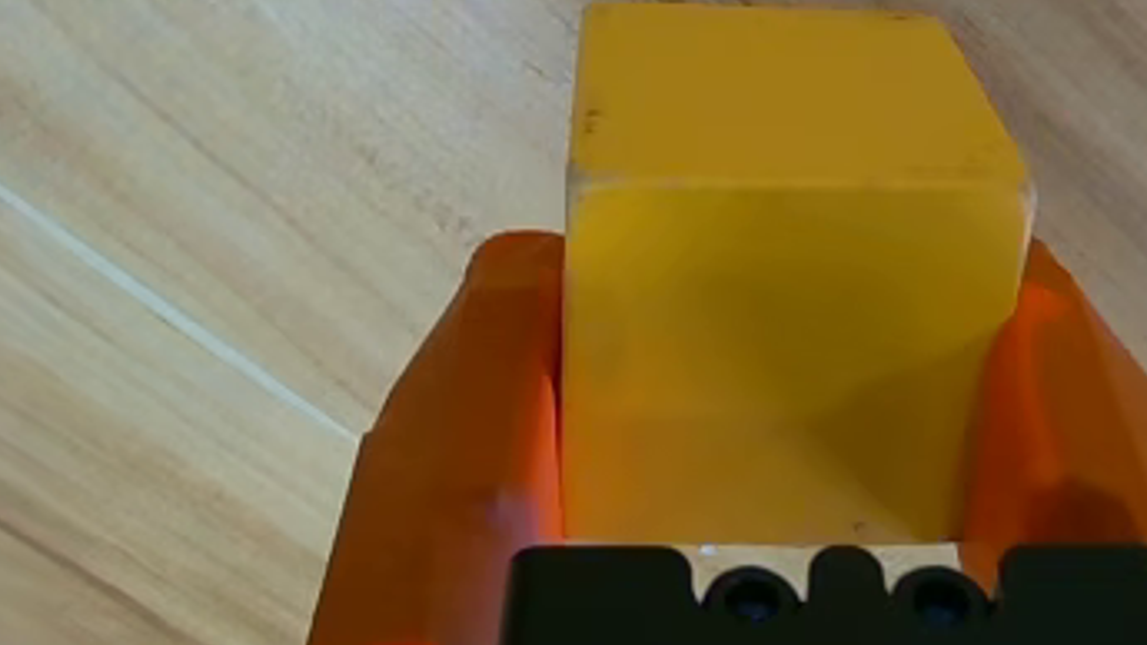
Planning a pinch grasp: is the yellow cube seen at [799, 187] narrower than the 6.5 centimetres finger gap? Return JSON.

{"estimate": true}

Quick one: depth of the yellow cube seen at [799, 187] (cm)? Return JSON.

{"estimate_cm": 11.3}

